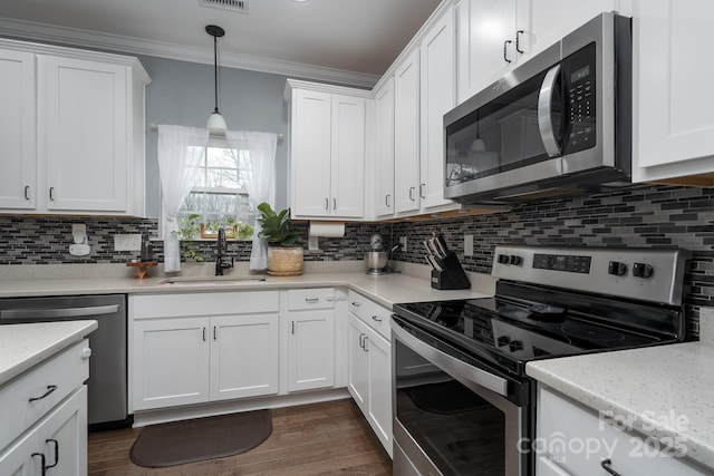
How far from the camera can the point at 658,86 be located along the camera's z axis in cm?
79

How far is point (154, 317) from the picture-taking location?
2127 mm

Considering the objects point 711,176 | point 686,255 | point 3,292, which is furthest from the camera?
point 3,292

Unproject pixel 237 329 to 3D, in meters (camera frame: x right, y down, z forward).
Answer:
(-0.77, 0.59, 2.26)

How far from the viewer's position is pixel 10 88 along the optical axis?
7.04ft

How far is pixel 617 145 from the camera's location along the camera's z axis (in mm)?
893

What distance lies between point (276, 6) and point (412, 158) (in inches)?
51.3

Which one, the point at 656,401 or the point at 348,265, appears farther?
the point at 348,265

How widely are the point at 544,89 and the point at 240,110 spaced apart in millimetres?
2452

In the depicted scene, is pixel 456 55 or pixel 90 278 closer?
pixel 456 55

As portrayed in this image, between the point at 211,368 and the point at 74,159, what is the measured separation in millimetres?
1599

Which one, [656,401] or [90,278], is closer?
[656,401]

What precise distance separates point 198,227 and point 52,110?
1.12 m

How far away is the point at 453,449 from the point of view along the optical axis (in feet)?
3.52

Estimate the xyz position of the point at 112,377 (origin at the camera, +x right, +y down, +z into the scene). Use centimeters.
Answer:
(-143, 82, 206)

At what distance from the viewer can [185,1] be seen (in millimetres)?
2180

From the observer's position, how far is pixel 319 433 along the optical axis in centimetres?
206

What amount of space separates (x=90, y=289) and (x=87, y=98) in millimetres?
1241

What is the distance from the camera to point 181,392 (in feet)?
7.11

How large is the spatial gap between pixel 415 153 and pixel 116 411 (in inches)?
91.5

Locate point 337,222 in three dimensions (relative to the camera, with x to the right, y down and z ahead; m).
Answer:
(-0.16, -0.13, 2.83)

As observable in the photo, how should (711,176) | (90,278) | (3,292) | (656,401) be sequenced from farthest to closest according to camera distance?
(90,278)
(3,292)
(711,176)
(656,401)

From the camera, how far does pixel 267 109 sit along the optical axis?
9.53 feet
